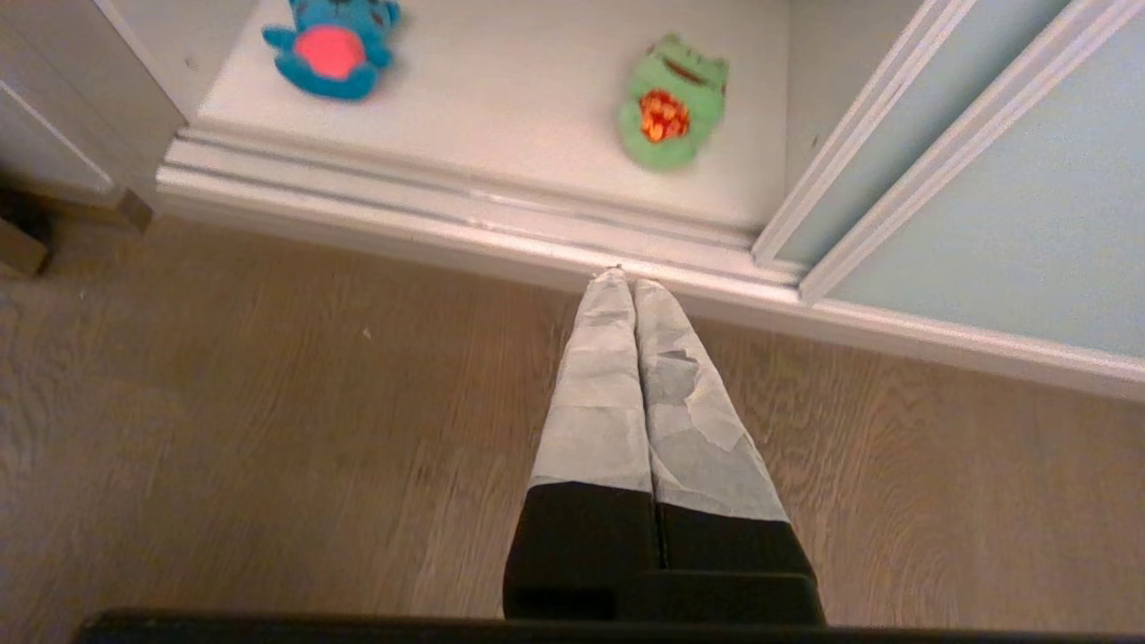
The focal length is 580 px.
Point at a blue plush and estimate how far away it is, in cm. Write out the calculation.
Position in the image: (360, 28)
Edges: (278, 50), (388, 50)
Size in pixels = 388 - 278 = 110 px
True size ≈ 13.5 cm
Distance from the camera = focal length · true size / size in pixels = 580 · 13.5 / 110 = 71.2 cm
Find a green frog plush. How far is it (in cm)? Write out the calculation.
Position in the image: (674, 101)
Edges: (641, 164), (699, 54)
Size in pixels = √((699 - 641)² + (164 - 54)²) = 124 px
True size ≈ 15.8 cm
Distance from the camera = focal length · true size / size in pixels = 580 · 15.8 / 124 = 73.9 cm
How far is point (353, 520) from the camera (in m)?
0.656
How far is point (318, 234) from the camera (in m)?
0.761
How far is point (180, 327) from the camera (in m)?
0.718
